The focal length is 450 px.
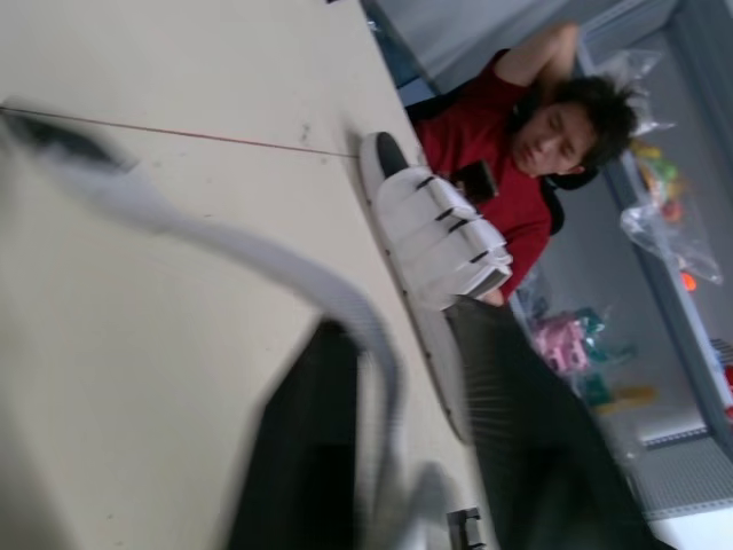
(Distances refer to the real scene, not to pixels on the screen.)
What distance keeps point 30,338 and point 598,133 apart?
43.41 inches

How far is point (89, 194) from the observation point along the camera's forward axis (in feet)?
0.423

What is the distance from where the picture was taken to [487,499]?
7.1cm

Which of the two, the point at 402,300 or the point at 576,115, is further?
the point at 576,115

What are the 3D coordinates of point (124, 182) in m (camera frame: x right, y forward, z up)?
(-0.077, 0.142, 0.030)

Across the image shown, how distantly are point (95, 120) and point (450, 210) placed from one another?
235mm

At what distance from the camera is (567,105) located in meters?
0.992

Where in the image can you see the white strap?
[345,304]

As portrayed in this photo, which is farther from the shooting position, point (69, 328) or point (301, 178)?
point (301, 178)

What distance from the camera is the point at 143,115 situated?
0.533ft

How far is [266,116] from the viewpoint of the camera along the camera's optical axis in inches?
9.76

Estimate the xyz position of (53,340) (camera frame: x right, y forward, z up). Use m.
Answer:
(-0.076, 0.108, -0.015)

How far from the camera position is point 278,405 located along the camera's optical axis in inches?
2.84

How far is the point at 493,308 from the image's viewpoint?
0.088m

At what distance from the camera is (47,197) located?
4.64 inches

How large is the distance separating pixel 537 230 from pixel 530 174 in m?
0.134

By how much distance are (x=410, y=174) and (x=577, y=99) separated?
841mm
